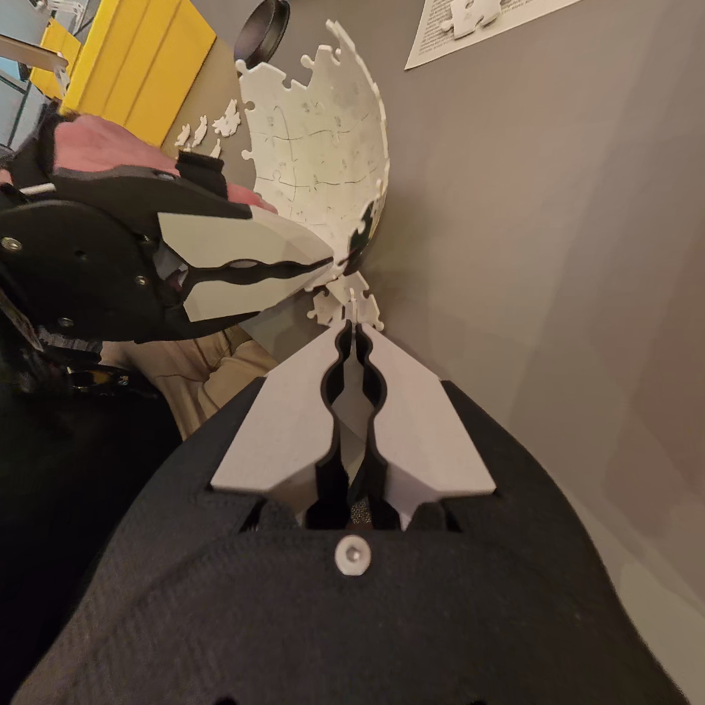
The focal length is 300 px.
I need to know if the surface at x=365, y=92 is closer than 0.06 m to the camera.
A. No B. Yes
Answer:
A
Would you say the printed sheet at x=431, y=42 sits under 0.3 m away from the camera?
A. No B. Yes
Answer:
B
Between the surface at x=121, y=642 and the printed sheet at x=431, y=42, what's the distance?
A. 1.421 m B. 0.141 m C. 0.305 m D. 0.658 m
Answer:
C
Does the surface at x=288, y=208 or the surface at x=443, y=405 sit farther from the camera?
A. the surface at x=288, y=208 B. the surface at x=443, y=405
Answer:
A
What depth would a depth sensor at the camera report for the surface at x=675, y=617?
A. 0.029 m B. 0.052 m C. 0.093 m D. 0.167 m
Answer:
C
